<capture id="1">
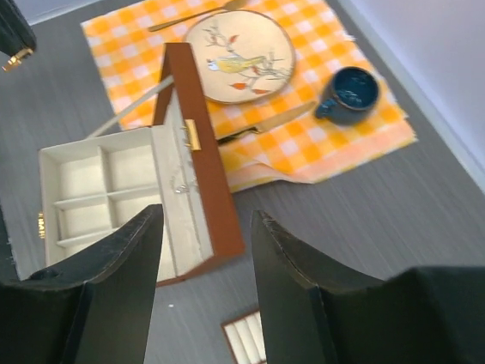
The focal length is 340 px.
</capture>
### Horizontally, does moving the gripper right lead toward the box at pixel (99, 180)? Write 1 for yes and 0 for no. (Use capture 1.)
0

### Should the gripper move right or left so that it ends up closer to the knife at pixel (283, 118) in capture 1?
right

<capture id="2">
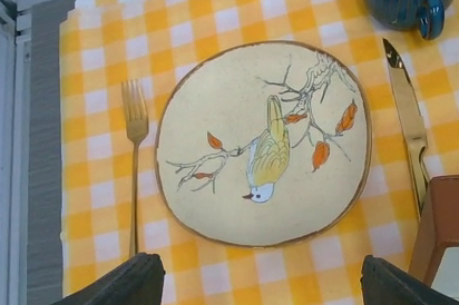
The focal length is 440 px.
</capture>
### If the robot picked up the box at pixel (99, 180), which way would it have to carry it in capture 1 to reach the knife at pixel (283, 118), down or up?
up

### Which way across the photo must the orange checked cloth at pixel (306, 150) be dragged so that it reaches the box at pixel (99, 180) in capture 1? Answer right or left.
left

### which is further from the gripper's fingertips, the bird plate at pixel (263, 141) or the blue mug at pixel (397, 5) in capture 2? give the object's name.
the blue mug

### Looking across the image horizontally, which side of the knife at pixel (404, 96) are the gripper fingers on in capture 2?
left

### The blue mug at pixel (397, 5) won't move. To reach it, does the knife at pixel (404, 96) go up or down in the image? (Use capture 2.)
up

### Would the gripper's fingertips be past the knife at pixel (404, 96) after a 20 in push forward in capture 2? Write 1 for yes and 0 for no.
1

